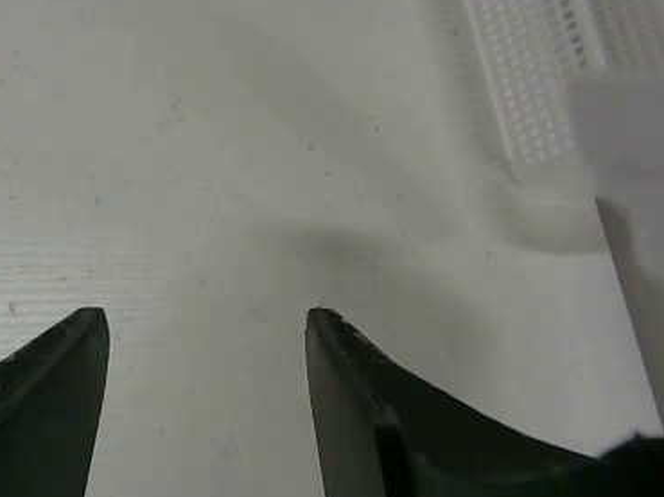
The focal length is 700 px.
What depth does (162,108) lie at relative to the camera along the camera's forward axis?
1.193 ft

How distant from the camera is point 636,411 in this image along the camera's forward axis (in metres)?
0.674

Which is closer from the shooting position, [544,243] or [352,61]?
[352,61]

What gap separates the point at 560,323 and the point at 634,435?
131 millimetres

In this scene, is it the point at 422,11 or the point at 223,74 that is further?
the point at 422,11

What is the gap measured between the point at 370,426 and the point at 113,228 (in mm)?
259

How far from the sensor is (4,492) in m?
0.083

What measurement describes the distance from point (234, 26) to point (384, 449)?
0.382 metres

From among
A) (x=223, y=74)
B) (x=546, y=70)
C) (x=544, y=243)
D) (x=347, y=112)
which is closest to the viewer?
(x=223, y=74)

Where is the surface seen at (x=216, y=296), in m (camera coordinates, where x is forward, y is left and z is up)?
(0.356, 0.060, -0.025)

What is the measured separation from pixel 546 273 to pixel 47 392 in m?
0.567

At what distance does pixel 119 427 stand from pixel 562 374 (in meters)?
0.408

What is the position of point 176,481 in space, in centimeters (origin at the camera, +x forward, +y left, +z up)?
(31.1, 7.0, -10.6)

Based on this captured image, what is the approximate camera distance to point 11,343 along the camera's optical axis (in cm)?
27.1

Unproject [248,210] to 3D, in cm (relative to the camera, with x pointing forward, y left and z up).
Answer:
(38.9, 4.7, 2.1)

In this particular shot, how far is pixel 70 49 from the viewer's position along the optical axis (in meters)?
0.330

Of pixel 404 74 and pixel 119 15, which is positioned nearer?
pixel 119 15

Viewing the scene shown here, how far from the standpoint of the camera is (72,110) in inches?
12.67

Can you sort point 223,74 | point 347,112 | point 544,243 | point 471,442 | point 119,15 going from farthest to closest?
point 544,243 > point 347,112 > point 223,74 > point 119,15 > point 471,442

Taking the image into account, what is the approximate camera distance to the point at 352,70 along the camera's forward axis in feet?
1.642

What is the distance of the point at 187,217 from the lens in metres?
0.356

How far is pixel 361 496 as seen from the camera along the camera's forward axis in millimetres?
97

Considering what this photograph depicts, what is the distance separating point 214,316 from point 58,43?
15.6cm
